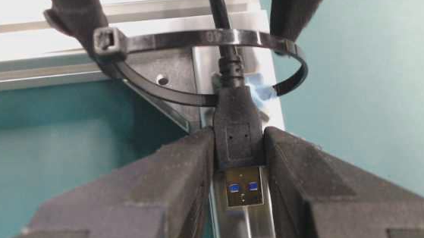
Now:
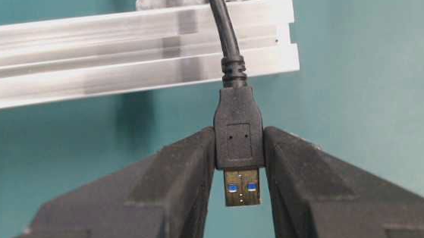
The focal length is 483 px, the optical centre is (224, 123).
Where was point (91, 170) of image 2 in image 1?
out of view
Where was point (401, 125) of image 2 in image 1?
out of view
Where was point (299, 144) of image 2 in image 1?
on the gripper
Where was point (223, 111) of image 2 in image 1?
moved
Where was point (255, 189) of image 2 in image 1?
moved
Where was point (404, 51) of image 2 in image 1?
out of view
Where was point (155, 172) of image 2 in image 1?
on the gripper
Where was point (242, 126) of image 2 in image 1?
moved
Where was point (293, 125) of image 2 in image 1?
out of view
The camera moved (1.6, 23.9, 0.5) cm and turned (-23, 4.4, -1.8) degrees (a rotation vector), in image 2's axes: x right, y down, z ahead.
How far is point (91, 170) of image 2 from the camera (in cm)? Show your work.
Match in image 1: out of view, so can't triangulate
Estimated depth ≈ 21.0 cm
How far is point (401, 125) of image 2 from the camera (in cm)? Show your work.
Match in image 1: out of view, so can't triangulate
Estimated depth ≈ 22.8 cm
